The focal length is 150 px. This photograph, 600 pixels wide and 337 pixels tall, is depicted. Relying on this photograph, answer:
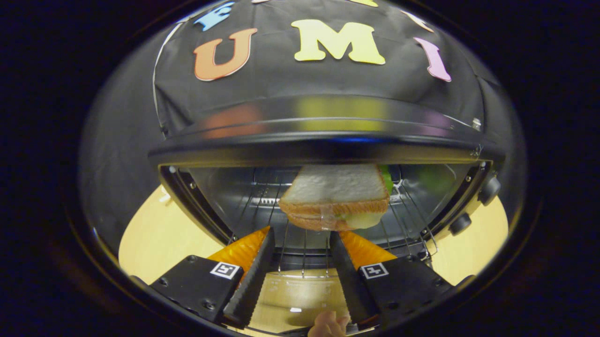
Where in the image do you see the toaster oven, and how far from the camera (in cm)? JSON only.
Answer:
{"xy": [323, 140], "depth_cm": 6.1}

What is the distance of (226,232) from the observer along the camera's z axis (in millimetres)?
152

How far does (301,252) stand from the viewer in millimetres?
179

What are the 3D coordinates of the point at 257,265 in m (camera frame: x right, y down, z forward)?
(-0.032, 0.071, 0.084)

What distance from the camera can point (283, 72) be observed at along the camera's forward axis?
0.433 metres

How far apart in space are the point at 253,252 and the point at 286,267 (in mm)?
96

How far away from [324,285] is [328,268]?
0.095ft

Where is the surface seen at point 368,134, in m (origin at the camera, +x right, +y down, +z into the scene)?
(0.028, -0.020, 0.060)

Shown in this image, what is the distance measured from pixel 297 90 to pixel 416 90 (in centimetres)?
48.1

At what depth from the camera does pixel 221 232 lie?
14.5 cm

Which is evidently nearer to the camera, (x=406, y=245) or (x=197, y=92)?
(x=406, y=245)

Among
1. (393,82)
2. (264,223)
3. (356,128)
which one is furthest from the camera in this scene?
(393,82)

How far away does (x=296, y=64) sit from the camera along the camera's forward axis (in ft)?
1.356

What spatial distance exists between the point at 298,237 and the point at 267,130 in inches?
7.05

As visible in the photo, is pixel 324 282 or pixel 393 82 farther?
pixel 393 82

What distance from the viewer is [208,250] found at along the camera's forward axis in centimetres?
18.8

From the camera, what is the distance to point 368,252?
0.294 feet

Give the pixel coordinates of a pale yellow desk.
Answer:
(155, 239)

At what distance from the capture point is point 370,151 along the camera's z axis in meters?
0.063
